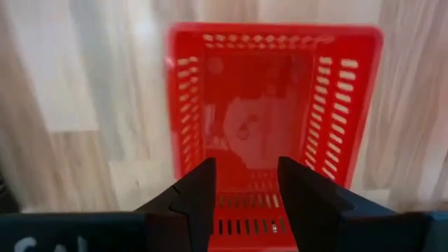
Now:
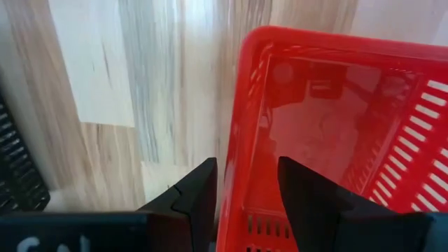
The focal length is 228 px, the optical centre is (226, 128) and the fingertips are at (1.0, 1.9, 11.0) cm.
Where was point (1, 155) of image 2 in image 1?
out of view
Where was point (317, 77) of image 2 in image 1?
[242, 65]
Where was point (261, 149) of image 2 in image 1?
[211, 133]
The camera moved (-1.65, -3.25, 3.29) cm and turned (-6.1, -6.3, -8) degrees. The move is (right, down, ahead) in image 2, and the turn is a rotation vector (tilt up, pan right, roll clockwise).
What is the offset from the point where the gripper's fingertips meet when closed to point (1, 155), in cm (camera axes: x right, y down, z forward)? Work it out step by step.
Match in image 1: out of view, so can't triangulate
Depth: about 16.3 cm
Right of the camera: about -16.3 cm
Down from the camera: about 2.0 cm
From the fingertips = (right, down, depth) - fingertips = (-16.3, 2.0, 16.3) - (1.0, 1.9, 11.0) = (-17.3, 0.1, 5.3) cm
Between the fingers? no
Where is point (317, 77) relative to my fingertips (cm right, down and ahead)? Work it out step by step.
Match in image 1: (242, 65)
Lens distortion: small
Without the rotation = (242, 65) rotated by (6.1, 6.3, 8) degrees = (279, 42)
Disparity in x = 279 - 317 = -38 px
Pixels from centre = 279 - 226 = 53 px
Depth = (focal length * move right - pixels from centre * move ahead) / disparity = (228 * (-1.65) - 53 * 3.29) / (-38) = (-376.2 - 174.37) / (-38) = -550.57 / (-38) = 14.5 cm
Right of the camera = (x - centre x) * depth / focal length = (317 - 226) * 14.5 / 228 = 5.8 cm
Down from the camera = (y - centre y) * depth / focal length = (77 - 128) * 14.5 / 228 = -3.2 cm
From the fingertips = (right, down, depth) - fingertips = (5.8, -3.2, 14.5) - (1.0, 1.9, 11.0) = (4.8, -5.1, 3.5) cm
Between the fingers? no
